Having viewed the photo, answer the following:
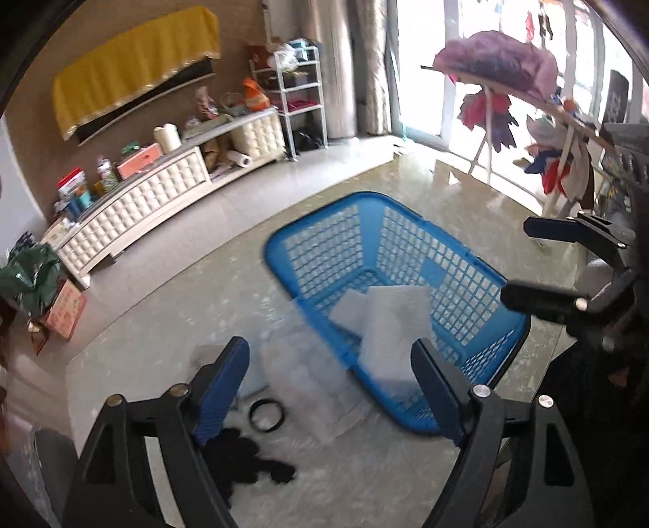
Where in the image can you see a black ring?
(266, 415)

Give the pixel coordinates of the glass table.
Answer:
(181,308)

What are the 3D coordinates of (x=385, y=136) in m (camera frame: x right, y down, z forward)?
(0.497, -1.172, 1.866)

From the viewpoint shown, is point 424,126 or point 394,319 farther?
point 424,126

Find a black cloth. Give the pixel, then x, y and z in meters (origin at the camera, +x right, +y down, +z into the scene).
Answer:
[248,459], at (-0.089, 0.209, 0.210)

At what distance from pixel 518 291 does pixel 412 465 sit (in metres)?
0.240

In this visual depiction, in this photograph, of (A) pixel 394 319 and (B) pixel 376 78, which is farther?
(B) pixel 376 78

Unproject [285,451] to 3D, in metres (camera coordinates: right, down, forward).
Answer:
(-0.049, 0.209, 0.234)

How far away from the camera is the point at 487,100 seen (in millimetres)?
547

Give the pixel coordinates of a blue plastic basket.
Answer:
(467, 281)

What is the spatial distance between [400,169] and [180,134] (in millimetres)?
1303

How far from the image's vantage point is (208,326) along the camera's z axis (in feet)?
1.159

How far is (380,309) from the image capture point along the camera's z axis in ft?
0.842

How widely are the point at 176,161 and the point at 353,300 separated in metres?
1.363

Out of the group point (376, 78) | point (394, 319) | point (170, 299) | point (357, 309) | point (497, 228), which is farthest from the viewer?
point (376, 78)

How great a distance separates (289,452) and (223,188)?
158.9 cm

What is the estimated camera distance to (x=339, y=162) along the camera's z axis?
1577 millimetres

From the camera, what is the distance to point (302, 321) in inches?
13.64

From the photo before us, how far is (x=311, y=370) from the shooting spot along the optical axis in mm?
296

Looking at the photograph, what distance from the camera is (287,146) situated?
1606mm

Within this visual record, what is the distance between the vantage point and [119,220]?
1.031m
